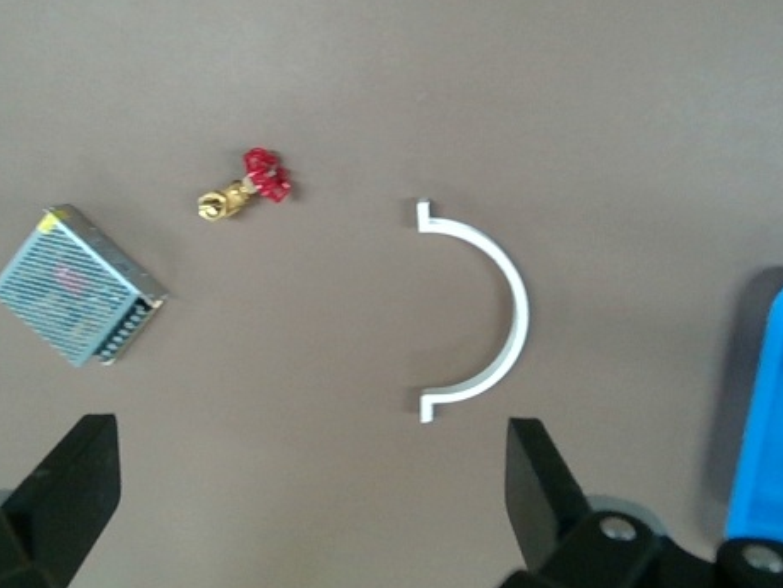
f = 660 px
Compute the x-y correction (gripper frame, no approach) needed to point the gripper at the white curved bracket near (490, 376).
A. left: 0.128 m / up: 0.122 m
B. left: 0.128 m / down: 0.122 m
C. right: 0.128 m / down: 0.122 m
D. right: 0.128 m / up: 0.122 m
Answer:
C
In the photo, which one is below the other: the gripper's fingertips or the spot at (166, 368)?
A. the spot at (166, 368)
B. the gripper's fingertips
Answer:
B
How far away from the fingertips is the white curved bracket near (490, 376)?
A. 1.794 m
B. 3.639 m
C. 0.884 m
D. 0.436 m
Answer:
D
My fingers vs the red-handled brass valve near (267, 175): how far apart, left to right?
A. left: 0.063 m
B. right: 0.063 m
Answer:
A
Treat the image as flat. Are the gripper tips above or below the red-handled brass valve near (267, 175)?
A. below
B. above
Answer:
A
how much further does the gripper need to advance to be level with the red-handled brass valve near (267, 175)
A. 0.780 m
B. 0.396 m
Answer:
B
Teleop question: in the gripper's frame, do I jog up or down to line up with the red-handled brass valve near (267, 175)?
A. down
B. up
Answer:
B
